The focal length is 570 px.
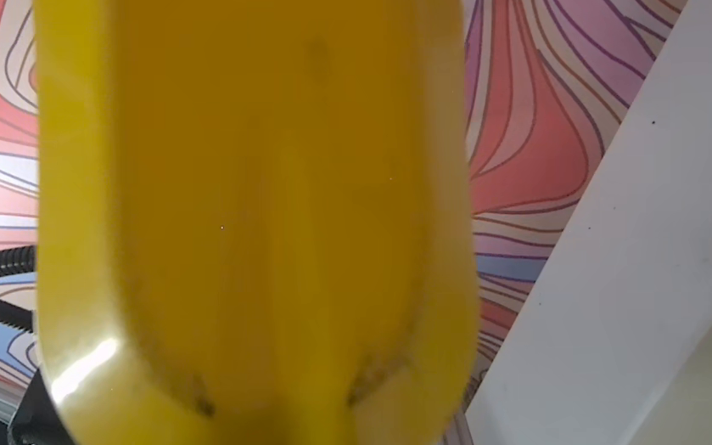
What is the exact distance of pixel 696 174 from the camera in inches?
18.99

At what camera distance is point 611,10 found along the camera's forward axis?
2.100ft

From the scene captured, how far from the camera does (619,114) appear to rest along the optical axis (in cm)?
67.8

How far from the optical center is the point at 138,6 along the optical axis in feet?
0.22

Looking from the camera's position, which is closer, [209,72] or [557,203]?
[209,72]

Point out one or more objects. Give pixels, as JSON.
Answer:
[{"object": "blade", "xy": [244, 153]}]

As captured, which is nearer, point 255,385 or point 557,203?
point 255,385

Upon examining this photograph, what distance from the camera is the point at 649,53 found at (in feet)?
2.15

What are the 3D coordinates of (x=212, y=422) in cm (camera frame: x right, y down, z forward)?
(-1.7, 2.1, 6.6)

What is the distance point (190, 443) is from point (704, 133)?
1.698 ft

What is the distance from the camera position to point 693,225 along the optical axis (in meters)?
0.47

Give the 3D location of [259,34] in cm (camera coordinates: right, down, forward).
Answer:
(-1.3, -2.3, 7.2)

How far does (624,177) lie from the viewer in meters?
0.57

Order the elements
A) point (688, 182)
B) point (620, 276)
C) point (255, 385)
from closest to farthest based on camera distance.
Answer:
point (255, 385), point (688, 182), point (620, 276)

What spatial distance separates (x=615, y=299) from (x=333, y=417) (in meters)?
0.50

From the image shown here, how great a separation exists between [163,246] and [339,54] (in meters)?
0.03

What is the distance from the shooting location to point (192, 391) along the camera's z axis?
6.6cm

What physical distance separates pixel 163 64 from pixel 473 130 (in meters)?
0.63
